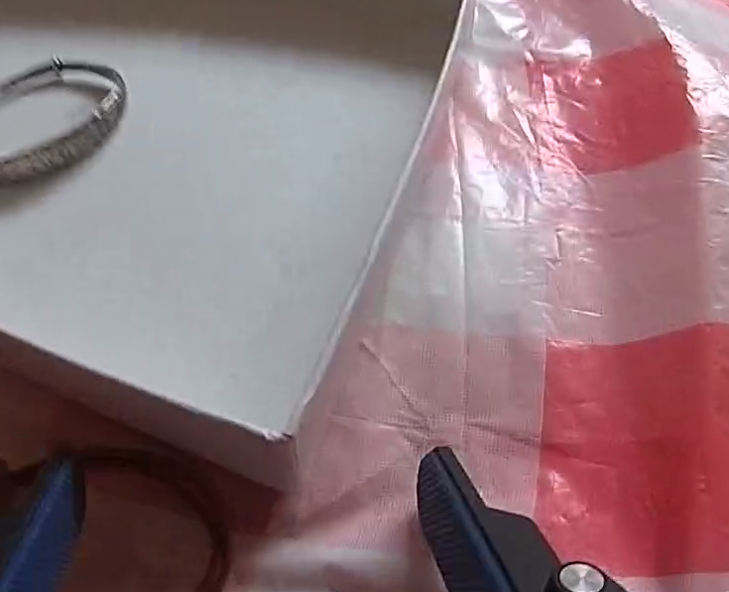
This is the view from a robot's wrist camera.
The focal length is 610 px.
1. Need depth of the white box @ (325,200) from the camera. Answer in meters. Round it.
approximately 0.17 m
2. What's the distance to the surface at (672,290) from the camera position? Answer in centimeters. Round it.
approximately 14 cm
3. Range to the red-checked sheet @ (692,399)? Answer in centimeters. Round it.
approximately 12 cm
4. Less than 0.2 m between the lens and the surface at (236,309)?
yes
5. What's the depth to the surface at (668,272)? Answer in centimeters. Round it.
approximately 14 cm
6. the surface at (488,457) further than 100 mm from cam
yes
